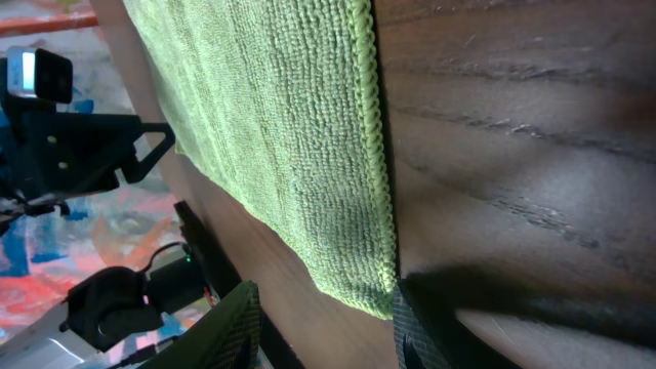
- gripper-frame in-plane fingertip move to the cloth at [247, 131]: 3.5 cm left, then 3.0 cm up
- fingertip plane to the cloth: 7.2 cm
